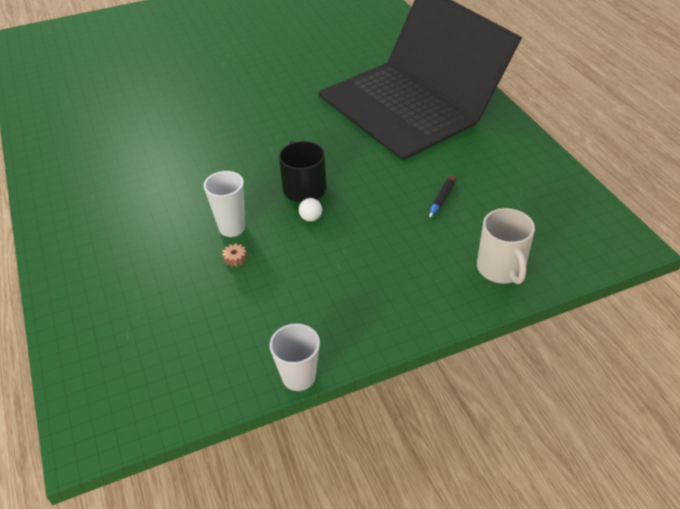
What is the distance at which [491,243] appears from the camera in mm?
1139

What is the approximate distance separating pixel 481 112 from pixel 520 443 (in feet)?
2.560

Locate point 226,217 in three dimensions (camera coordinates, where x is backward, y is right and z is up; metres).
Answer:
(-1.246, -0.204, 0.067)

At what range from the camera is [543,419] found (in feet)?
5.553

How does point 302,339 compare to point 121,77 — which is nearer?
point 302,339

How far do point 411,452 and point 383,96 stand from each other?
2.726 feet

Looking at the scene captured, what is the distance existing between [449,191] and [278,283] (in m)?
0.387

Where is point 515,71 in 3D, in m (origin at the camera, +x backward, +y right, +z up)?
(-2.797, 0.705, 0.737)

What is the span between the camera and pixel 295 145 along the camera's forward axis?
1.352 m

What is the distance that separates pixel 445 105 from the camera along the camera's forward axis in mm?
1542

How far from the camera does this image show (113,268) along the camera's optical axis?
1.240 meters

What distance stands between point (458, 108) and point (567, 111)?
1.225 metres

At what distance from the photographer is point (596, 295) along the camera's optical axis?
1.177m

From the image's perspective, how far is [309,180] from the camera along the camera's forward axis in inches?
51.67

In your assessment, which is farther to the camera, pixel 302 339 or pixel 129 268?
pixel 129 268

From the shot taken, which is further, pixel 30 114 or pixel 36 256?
pixel 30 114

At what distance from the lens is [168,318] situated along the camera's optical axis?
1157mm
